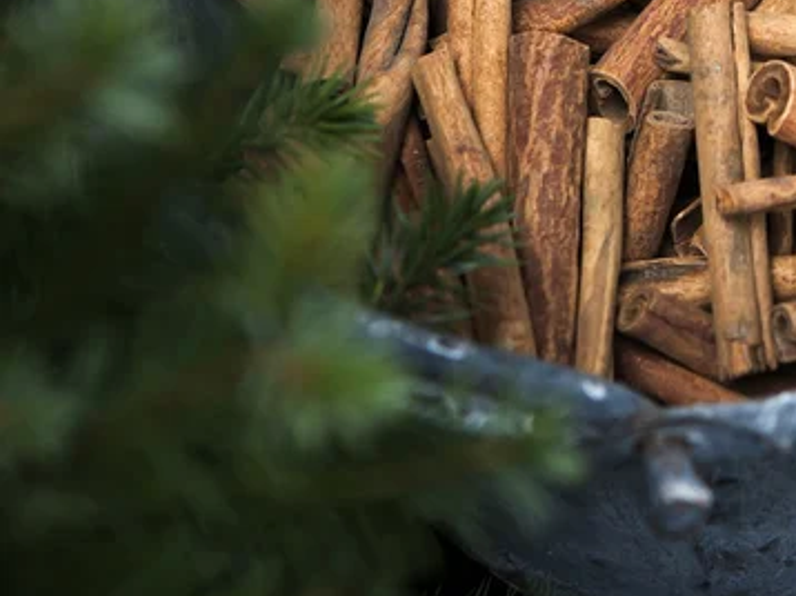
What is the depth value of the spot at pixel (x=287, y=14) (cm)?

The spot at pixel (x=287, y=14) sits 39.4 cm from the camera.

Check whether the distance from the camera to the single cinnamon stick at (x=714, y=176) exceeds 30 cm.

Yes

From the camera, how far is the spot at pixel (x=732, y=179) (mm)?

The spot at pixel (x=732, y=179) is at a depth of 542 mm.

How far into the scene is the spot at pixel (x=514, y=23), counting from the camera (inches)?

The range from the camera to the spot at pixel (x=514, y=23) is 22.8 in.

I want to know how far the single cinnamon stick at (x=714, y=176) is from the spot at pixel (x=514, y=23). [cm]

In the real scene, the single cinnamon stick at (x=714, y=176) and the spot at pixel (x=514, y=23) are separated by 6.9 cm, point to point.

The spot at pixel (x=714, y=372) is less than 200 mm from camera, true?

No

